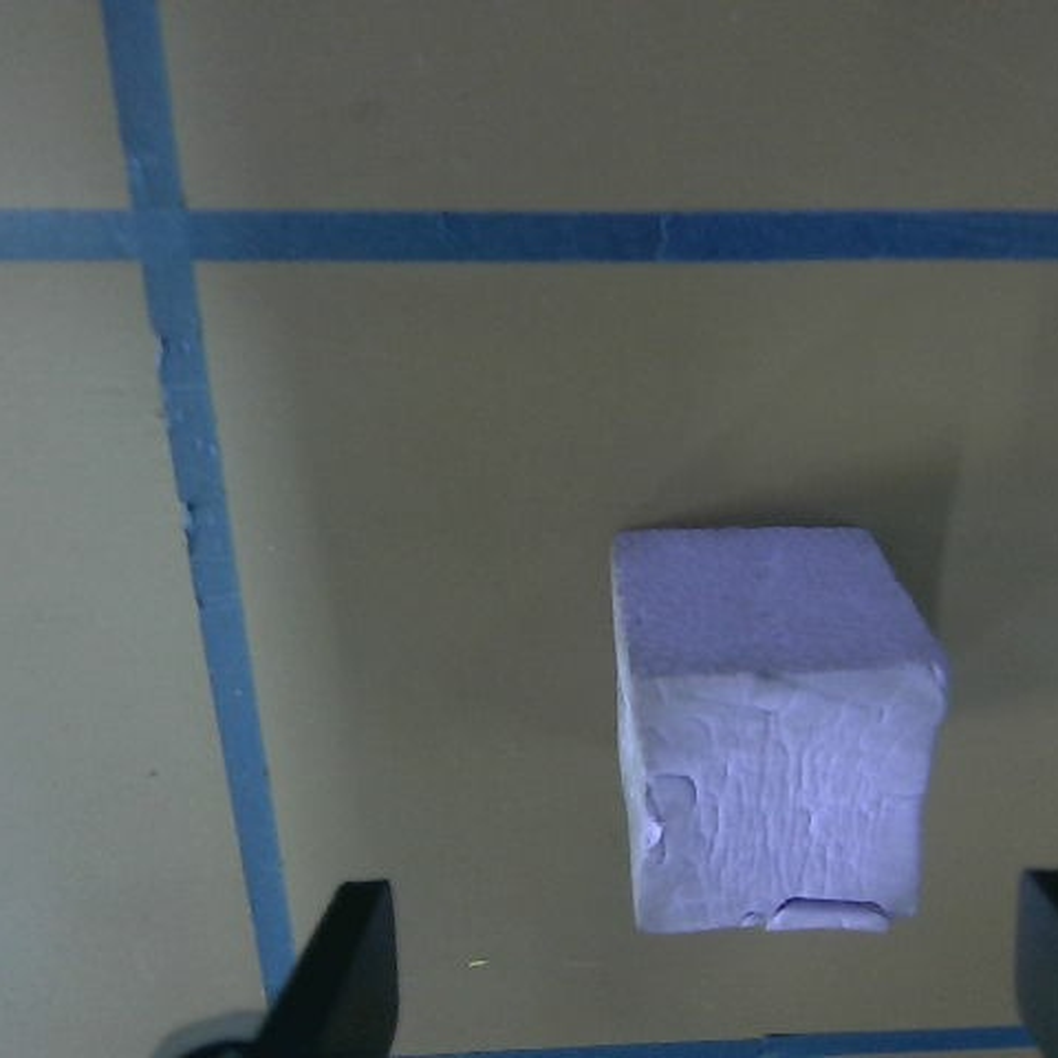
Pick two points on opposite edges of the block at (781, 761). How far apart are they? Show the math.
Real size ≈ 8.4 cm
Edges: (779, 527), (783, 930)
Size in pixels = sqrt((783 - 779)^2 + (930 - 527)^2) = 403 px
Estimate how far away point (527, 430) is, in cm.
22.1
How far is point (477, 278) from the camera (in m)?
0.21
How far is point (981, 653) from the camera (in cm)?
25.1
